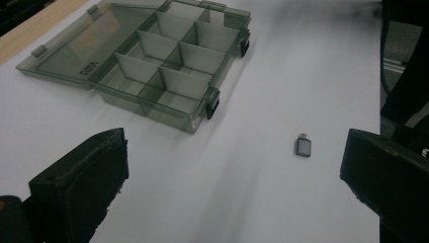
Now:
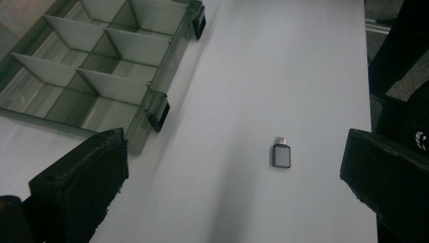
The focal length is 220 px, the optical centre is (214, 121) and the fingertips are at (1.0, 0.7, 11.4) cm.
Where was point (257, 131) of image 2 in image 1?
[285, 127]
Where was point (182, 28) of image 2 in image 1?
[233, 47]
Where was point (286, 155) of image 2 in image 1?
[307, 147]
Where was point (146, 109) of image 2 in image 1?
[205, 98]
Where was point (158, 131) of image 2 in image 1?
[209, 118]
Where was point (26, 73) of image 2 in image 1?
[118, 68]
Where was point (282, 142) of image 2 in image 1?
[304, 137]
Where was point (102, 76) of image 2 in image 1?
[176, 73]
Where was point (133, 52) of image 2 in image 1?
[193, 61]
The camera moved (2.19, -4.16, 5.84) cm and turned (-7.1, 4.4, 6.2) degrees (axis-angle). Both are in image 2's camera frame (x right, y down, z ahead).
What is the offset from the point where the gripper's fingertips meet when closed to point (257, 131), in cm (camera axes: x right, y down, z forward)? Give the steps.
Match in image 1: (285, 127)
Lens distortion: small
With the camera's turn undone = (285, 127) rotated by (7.1, -4.4, -6.2) degrees = (266, 93)
Shift in y = 93 − 131 = -38 px
Pixels from centre = 93 − 121 = -28 px
Depth = (focal length × move down − pixels from centre × move ahead) ÷ shift = (220 × (-4.16) − (-28) × 5.84) ÷ (-38) = (-915.2 − (-163.52)) ÷ (-38) = -751.68 ÷ (-38) = 19.8 cm
Right of the camera = (x − centre x) × depth ÷ focal length = (257 − 214) × 19.8 ÷ 220 = 3.9 cm
Down from the camera = (y − centre y) × depth ÷ focal length = (131 − 121) × 19.8 ÷ 220 = 0.9 cm
From the fingertips = (right, down, depth) − fingertips = (3.9, 0.9, 19.8) − (1.0, 0.7, 11.4) = (2.9, 0.2, 8.4) cm
Between the fingers? no
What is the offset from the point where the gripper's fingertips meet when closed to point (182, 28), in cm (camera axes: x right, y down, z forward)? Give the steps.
Match in image 1: (233, 47)
Lens distortion: small
With the camera's turn undone = (233, 47) rotated by (7.1, -4.4, -6.2) degrees = (207, 15)
Shift in x = 207 − 182 = 25 px
Pixels from centre = 207 − 214 = -7 px
Depth = (focal length × move right − pixels from centre × move ahead) ÷ shift = (220 × 2.19 − (-7) × 5.84) ÷ 25 = (481.8 − (-40.88)) ÷ 25 = 522.68 ÷ 25 = 20.9 cm
Right of the camera = (x − centre x) × depth ÷ focal length = (182 − 214) × 20.9 ÷ 220 = -3.0 cm
Down from the camera = (y − centre y) × depth ÷ focal length = (28 − 121) × 20.9 ÷ 220 = -8.8 cm
From the fingertips = (right, down, depth) − fingertips = (-3.0, -8.8, 20.9) − (1.0, 0.7, 11.4) = (-4.0, -9.5, 9.5) cm
Between the fingers? no
